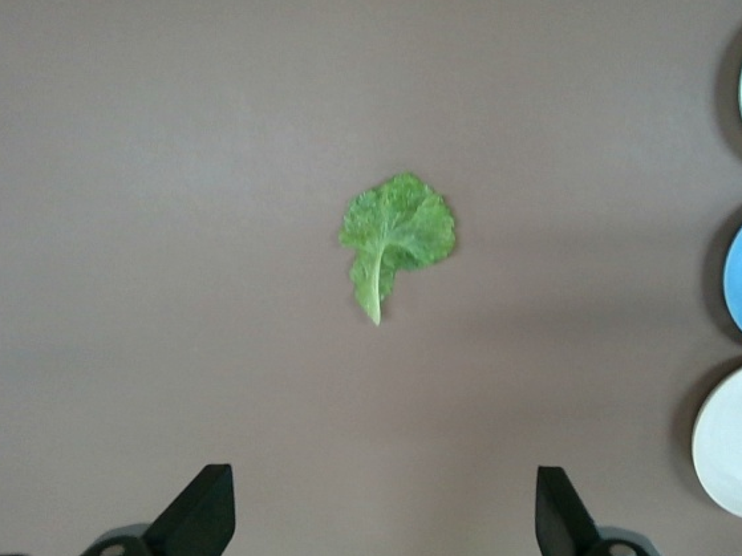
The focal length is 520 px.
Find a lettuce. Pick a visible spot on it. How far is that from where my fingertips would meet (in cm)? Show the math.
Where the fingertips would meet: pixel (384, 496), depth ≈ 16.4 cm
Lettuce: pixel (392, 236), depth ≈ 58.9 cm
Forward = object depth - fingertip depth = 58.9 - 16.4 = 42.5 cm
Right of the fingertips ≈ -1.8 cm
Down from the fingertips ≈ -13.6 cm
Straight-line distance = sqrt(forward^2 + right^2 + down^2) = sqrt(42.5^2 + (-1.8)^2 + (-13.6)^2) = 44.7 cm
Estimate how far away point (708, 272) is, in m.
0.617
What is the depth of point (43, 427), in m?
0.651
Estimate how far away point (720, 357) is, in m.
0.638
